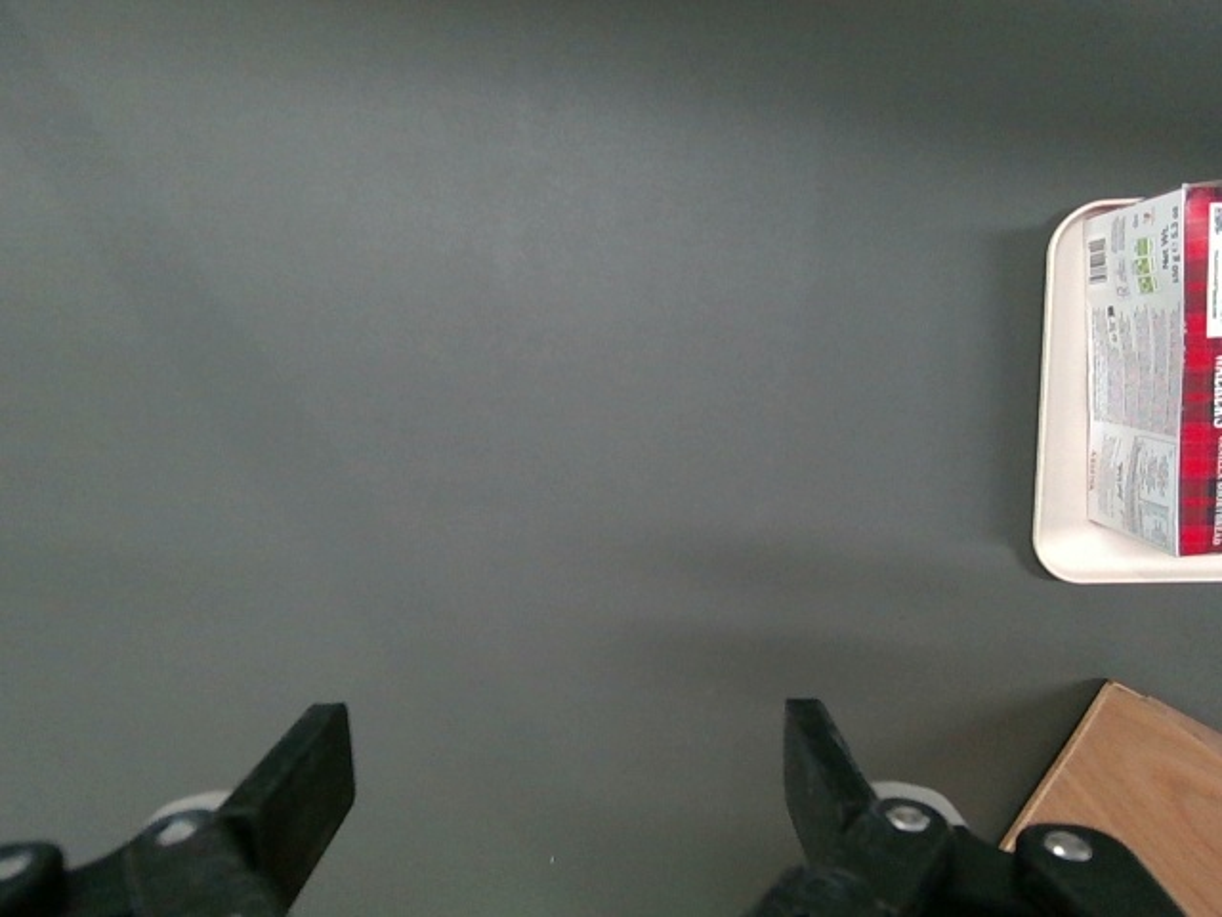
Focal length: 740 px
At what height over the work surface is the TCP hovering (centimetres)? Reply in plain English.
The fingertips are 38.9 centimetres off the work surface.
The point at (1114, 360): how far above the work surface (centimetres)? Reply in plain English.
The point at (1114, 360) is 3.0 centimetres above the work surface.
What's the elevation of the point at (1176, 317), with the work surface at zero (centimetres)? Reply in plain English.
The point at (1176, 317) is 9.5 centimetres above the work surface.
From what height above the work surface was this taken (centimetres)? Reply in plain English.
The camera is 54.2 centimetres above the work surface.
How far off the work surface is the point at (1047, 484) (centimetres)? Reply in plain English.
Relative to the work surface, the height of the point at (1047, 484) is 0.0 centimetres.
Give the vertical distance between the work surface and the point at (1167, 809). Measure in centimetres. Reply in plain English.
Measured up from the work surface, the point at (1167, 809) is at 10.1 centimetres.
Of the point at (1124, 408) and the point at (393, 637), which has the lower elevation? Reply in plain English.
Of the point at (1124, 408) and the point at (393, 637), the point at (393, 637) is lower.
